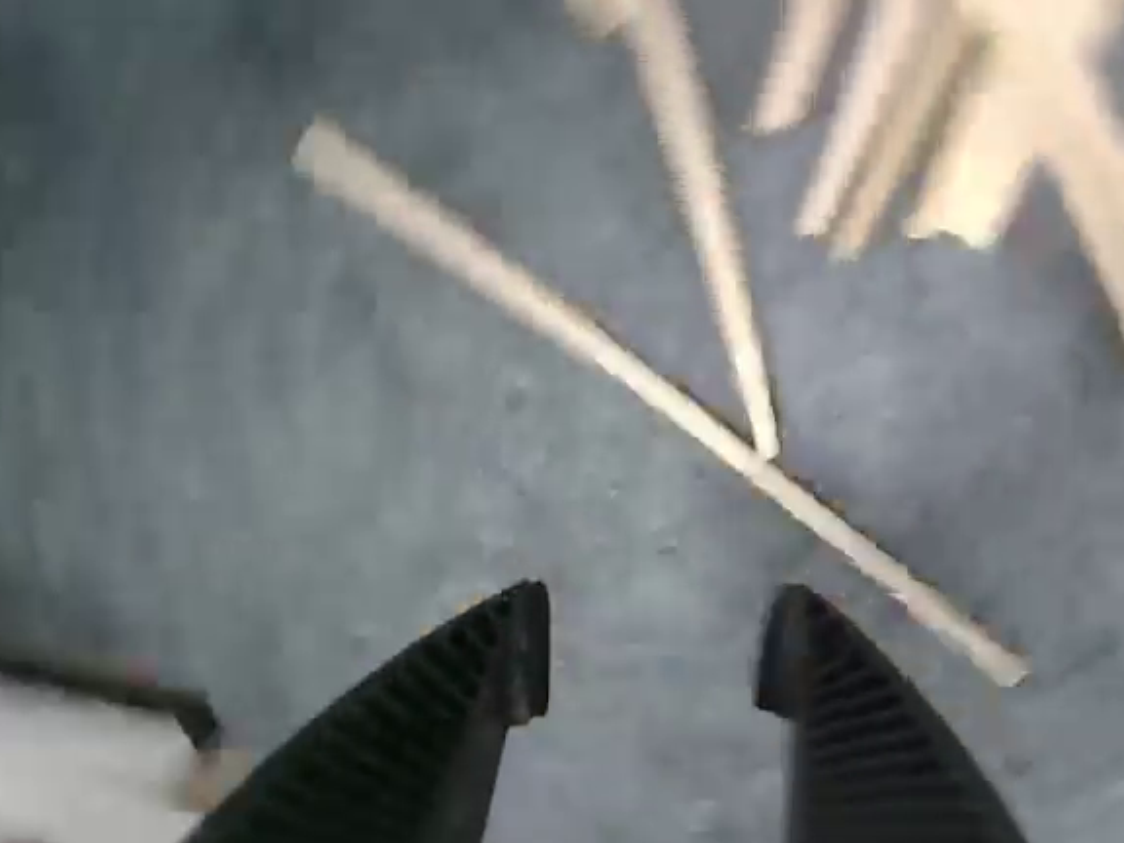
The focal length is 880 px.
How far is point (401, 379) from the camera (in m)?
0.181
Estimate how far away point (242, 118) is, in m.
0.159
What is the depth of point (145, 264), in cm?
17.1
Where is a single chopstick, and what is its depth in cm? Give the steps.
Pixel: (637, 379)
Edges: (301, 137), (1021, 680)
Apparent size = sqrt((1021 - 301)^2 + (680 - 137)^2) = 902 px
Actual size: about 19.8 cm
Distance = focal length * actual size / apparent size = 880 * 19.8 / 902 = 19.3 cm
